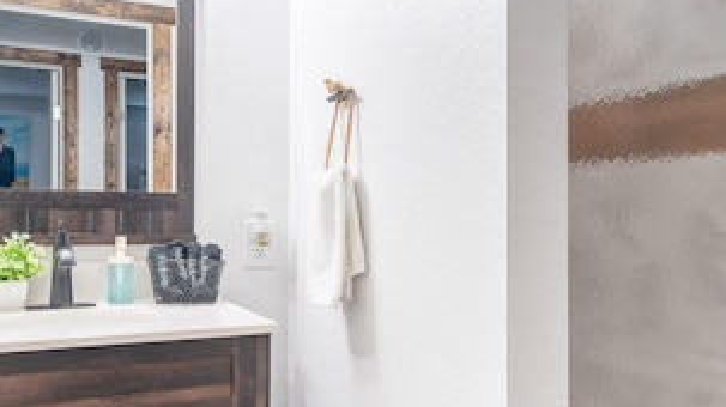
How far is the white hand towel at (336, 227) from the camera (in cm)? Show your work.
Edge pixels: (337, 165), (336, 306)
True size: about 32.1 cm
Apparent size = sqrt((337 - 336)^2 + (306 - 165)^2) = 141 px
Focal length: about 680 px
Depth = focal length * true size / apparent size = 680 * 32.1 / 141 = 154.8 cm
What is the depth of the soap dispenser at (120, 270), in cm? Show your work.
Edge pixels: (120, 235), (120, 305)
True size: about 17.8 cm
Apparent size = 305 - 235 = 70 px
Depth = focal length * true size / apparent size = 680 * 17.8 / 70 = 172.9 cm
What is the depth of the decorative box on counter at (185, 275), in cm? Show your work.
Edge pixels: (147, 266), (224, 266)
True size: about 19.6 cm
Apparent size = 224 - 147 = 77 px
Depth = focal length * true size / apparent size = 680 * 19.6 / 77 = 173.1 cm
